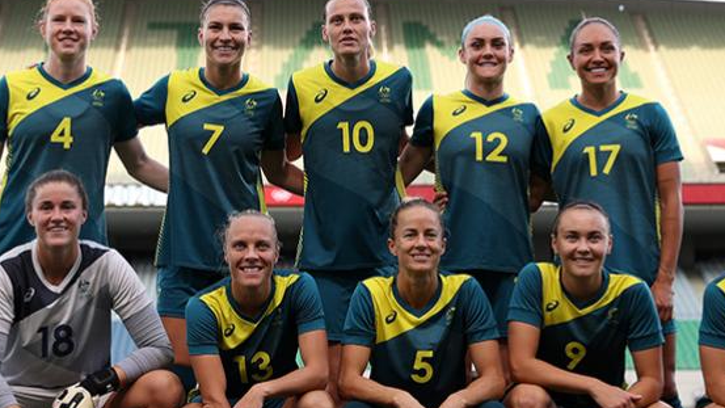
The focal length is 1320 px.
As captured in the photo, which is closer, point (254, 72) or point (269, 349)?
point (269, 349)

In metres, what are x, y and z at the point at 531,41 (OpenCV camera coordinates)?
(3.97, -3.82, 31.21)

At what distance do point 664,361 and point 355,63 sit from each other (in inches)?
76.9

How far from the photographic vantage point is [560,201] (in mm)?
6210

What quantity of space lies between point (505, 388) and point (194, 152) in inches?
73.0

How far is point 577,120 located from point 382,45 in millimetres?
24787

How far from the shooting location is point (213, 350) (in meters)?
5.60

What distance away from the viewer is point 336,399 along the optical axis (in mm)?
5740

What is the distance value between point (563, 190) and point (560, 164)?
12 centimetres

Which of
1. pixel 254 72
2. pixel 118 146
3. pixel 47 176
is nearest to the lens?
pixel 47 176

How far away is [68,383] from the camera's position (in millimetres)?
5638

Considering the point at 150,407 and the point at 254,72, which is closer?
the point at 150,407

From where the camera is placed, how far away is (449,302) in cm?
566

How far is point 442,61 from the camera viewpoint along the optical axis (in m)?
30.3

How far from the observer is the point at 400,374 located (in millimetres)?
5673

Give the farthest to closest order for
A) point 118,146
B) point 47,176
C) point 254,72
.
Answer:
point 254,72, point 118,146, point 47,176

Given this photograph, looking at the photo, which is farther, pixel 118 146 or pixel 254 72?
pixel 254 72

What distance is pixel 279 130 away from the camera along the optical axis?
21.2ft

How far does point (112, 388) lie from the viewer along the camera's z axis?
5427 millimetres

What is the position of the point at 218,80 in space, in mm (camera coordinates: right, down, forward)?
(-696, -595, 6339)

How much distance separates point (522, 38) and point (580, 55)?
25.5 metres

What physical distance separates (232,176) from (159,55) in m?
24.7

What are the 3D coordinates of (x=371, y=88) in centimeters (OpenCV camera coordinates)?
(4, -56, 637)
